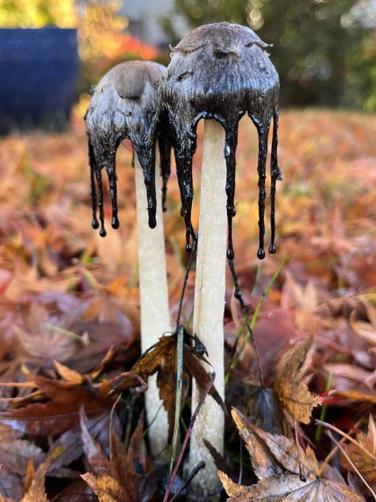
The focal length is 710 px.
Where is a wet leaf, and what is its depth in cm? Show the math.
Position in the image: (291, 491)
Edges: (226, 489), (361, 499)
Span in the image = √((361 − 226)² + (499 − 489)²) = 135 px
Real span ≈ 5.0 cm
Distance = focal length × real span ÷ span in the image = 710 × 5.0 ÷ 135 = 26.3 cm
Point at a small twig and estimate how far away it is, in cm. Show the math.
Position in the image: (178, 389)
Edges: (170, 473), (181, 324)
Span in the image = √((181 − 170)² + (473 − 324)²) = 149 px
Real span ≈ 5.7 cm
Distance = focal length × real span ÷ span in the image = 710 × 5.7 ÷ 149 = 27.2 cm
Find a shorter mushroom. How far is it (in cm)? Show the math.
Position in the image: (104, 137)
Edges: (120, 64), (161, 449)
Span in the image = √((161 − 120)² + (449 − 64)²) = 387 px
Real span ≈ 14.1 cm
Distance = focal length × real span ÷ span in the image = 710 × 14.1 ÷ 387 = 25.9 cm
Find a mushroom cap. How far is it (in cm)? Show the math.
Position in the image: (220, 73)
Edges: (168, 70), (278, 76)
Span in the image = √((278 − 168)² + (76 − 70)²) = 110 px
Real span ≈ 3.6 cm
Distance = focal length × real span ÷ span in the image = 710 × 3.6 ÷ 110 = 23.2 cm
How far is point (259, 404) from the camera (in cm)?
29.7
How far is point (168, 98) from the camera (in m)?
0.24
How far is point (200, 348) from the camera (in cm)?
27.5
